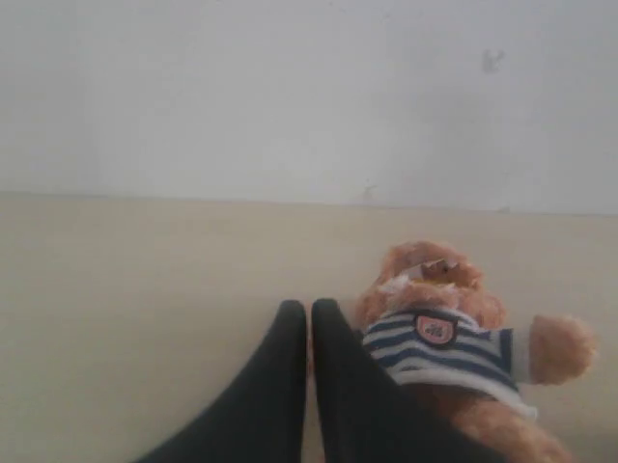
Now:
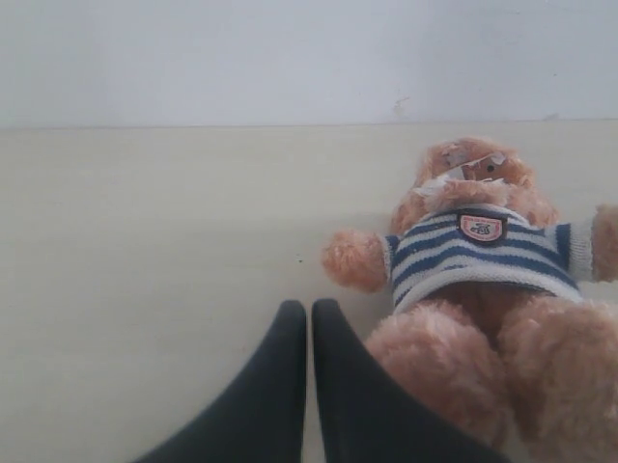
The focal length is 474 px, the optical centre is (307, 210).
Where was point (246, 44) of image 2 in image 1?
[231, 131]
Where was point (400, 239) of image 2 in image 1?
[364, 334]
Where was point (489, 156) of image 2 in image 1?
[443, 259]
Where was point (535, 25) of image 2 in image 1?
[488, 131]
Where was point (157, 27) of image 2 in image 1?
[150, 111]
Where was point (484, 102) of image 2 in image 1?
[444, 193]
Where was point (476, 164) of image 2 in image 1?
[433, 265]
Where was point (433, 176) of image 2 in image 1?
[394, 273]
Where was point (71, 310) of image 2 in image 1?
[50, 388]
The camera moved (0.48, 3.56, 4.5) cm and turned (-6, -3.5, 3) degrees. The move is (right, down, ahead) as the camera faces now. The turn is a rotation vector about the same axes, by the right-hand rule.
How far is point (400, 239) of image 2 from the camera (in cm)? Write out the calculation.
Same point in image 1: (364, 334)
Lens distortion: small
Corrected for the turn = (364, 334) rotated by (6, 3.5, -3) degrees = (397, 279)
Disparity in y = 279 - 239 = 40 px
Pixels from centre = 279 - 210 = 69 px
Depth = (focal length * move down - pixels from centre * move ahead) / disparity = (474 * 3.56 - 69 * 4.5) / 40 = (1687.44 - 310.5) / 40 = 1376.94 / 40 = 34.4 cm
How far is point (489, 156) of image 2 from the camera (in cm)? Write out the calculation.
Same point in image 1: (443, 259)
Lens distortion: small
Corrected for the turn = (443, 259) rotated by (6, 3.5, -3) degrees = (475, 202)
Disparity in y = 202 - 156 = 46 px
Pixels from centre = 202 - 210 = -8 px
Depth = (focal length * move down - pixels from centre * move ahead) / disparity = (474 * 3.56 - (-8) * 4.5) / 46 = (1687.44 - (-36)) / 46 = 1723.44 / 46 = 37.5 cm
